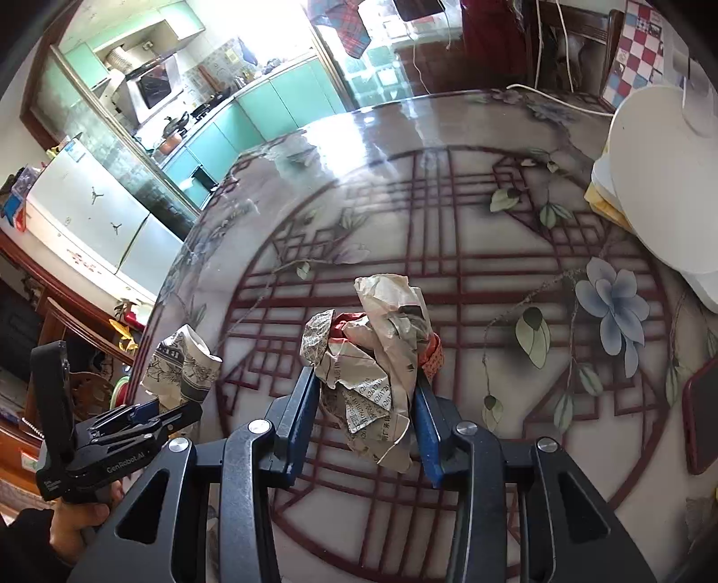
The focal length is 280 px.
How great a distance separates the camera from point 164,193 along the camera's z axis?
141.5 cm

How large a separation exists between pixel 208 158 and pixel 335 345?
8.033 ft

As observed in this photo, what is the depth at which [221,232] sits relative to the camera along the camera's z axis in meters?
0.40

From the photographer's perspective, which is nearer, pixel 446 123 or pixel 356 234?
pixel 356 234

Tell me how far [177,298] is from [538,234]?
466 millimetres

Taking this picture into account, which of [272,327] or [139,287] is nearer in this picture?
[272,327]

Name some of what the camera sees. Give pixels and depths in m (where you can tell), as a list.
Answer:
- red phone (702, 417)
- crumpled paper (382, 350): 0.105 m
- paper cup (184, 368): 0.197 m

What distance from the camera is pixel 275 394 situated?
8.62 inches

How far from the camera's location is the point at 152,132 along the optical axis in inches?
63.63

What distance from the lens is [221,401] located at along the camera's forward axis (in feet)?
0.78

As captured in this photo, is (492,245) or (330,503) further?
(492,245)

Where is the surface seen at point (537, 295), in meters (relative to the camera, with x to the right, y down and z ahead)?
(0.133, -0.006, 0.176)

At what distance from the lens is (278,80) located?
1.81 meters

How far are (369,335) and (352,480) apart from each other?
0.12 metres

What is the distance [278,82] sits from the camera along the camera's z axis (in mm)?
1836

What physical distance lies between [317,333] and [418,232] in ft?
0.55

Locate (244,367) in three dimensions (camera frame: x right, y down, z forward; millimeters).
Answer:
(-111, 61, 246)

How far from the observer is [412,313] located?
0.11 meters
